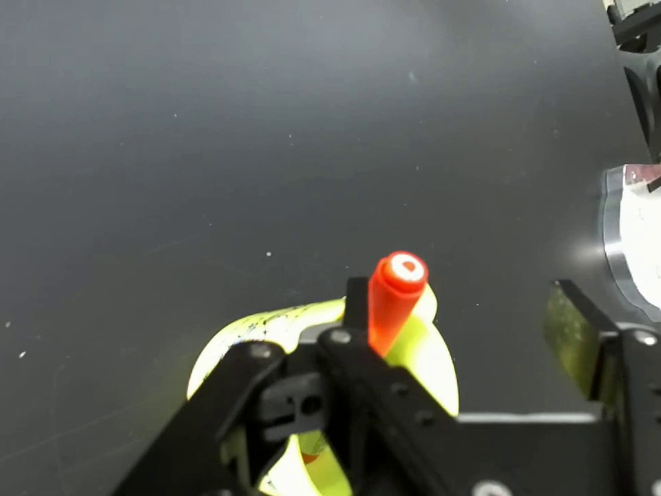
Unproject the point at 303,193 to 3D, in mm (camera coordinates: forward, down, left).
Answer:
(306, -33, 16)

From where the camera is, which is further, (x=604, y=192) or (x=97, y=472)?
(x=604, y=192)

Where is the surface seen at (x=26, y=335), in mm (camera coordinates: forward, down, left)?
(214, 35, 122)

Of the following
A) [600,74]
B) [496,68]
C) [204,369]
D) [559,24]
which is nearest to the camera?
[204,369]

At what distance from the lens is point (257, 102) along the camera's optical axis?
0.298 m

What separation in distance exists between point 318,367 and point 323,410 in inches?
0.41

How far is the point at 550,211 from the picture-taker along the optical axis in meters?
0.474

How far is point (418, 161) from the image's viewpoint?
0.372 meters

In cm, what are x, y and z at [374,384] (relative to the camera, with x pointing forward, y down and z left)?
(9.7, 2.6, -0.8)

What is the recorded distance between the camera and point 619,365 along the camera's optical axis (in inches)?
4.15

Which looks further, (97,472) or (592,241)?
(592,241)

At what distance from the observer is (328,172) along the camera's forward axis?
1.052ft

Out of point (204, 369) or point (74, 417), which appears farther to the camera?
point (204, 369)

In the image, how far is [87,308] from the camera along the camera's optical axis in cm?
22.9

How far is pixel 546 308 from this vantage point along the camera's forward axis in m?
0.450

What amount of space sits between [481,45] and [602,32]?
0.935ft

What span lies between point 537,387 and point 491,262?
0.115 metres

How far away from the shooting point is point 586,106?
56.0 centimetres

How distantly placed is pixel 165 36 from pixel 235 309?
5.78 inches

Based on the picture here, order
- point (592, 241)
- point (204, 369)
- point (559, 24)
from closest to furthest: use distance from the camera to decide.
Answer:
point (204, 369)
point (592, 241)
point (559, 24)

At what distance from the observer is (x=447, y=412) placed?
0.089 m

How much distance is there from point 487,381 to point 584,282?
0.192m

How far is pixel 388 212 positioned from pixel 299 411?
24.1 cm
